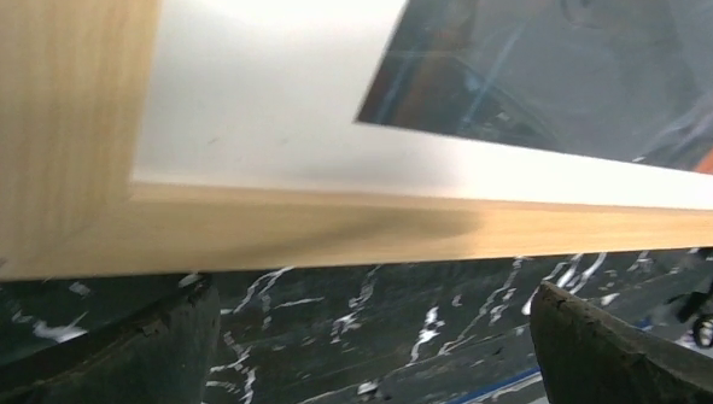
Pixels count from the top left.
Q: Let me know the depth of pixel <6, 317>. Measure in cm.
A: 12.8cm.
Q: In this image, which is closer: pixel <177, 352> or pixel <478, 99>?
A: Pixel <177, 352>.
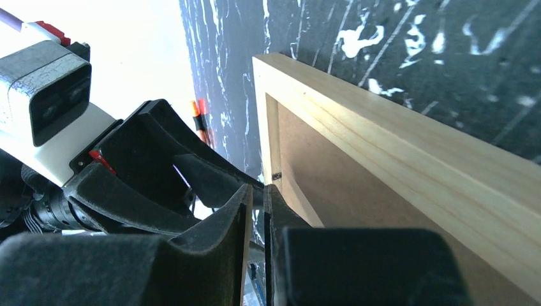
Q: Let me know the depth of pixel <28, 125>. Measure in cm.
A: 13.9cm.
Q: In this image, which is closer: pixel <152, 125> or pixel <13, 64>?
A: Pixel <13, 64>.
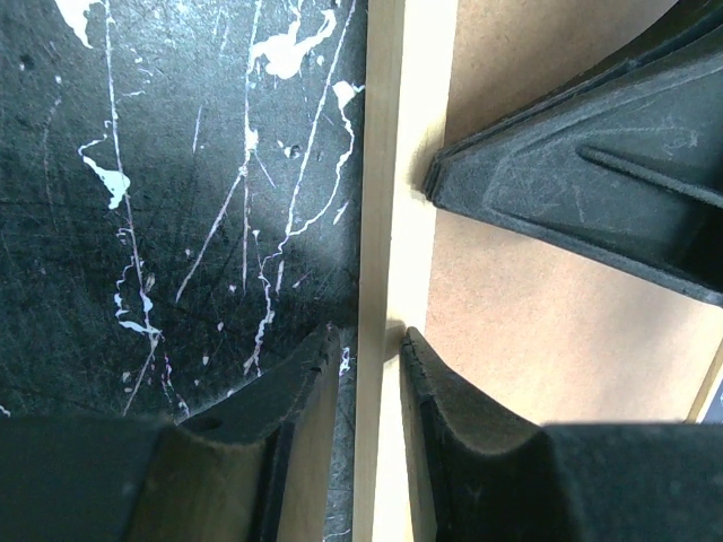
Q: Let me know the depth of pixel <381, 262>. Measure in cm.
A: 14.0cm.
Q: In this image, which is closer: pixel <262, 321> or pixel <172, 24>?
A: Pixel <172, 24>.
